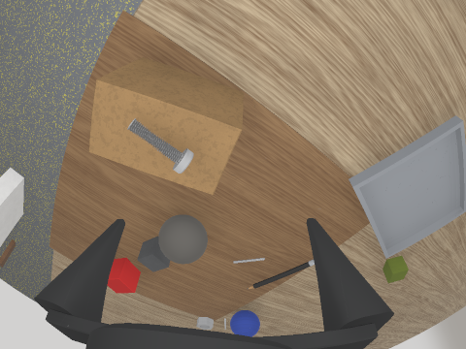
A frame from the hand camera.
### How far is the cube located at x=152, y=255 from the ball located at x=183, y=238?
Best guess: 3.0 inches.

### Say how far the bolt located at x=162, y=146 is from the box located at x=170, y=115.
Looks like 0.7 inches.

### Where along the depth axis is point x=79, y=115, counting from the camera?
Looks like 8.9 inches.

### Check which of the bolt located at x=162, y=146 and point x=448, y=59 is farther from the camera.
That's point x=448, y=59.

